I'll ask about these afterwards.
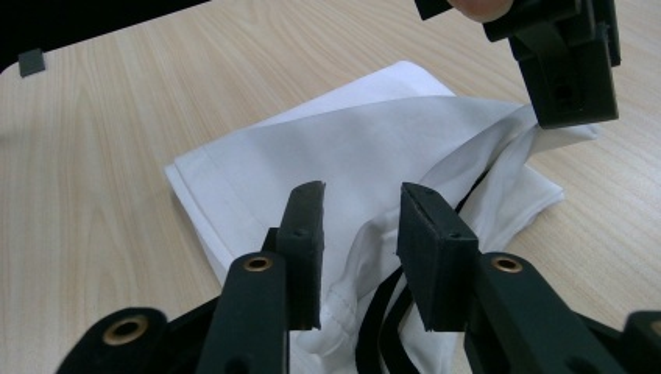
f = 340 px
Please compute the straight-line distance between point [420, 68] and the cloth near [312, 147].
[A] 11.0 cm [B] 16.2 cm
A
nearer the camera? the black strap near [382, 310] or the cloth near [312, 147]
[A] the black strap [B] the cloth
A
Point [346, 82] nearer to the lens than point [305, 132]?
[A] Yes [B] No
B
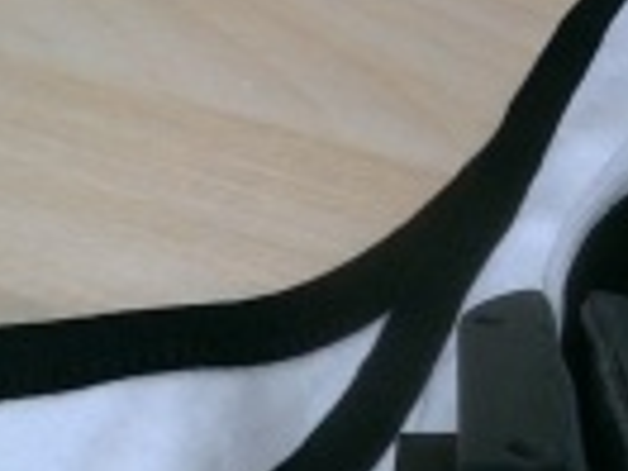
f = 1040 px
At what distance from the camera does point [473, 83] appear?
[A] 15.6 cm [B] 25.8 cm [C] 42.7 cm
A
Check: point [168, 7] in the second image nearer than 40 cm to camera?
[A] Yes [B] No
A
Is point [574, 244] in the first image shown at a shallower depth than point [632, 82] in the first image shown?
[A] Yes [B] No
A
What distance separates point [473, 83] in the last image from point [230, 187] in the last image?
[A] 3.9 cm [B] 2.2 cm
A
